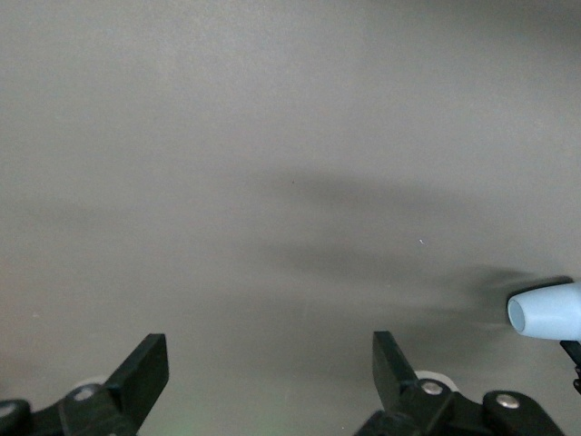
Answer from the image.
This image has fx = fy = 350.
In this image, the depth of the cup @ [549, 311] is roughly 18.0 inches.
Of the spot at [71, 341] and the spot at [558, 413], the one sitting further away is the spot at [558, 413].
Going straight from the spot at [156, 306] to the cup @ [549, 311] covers 20.9 inches.
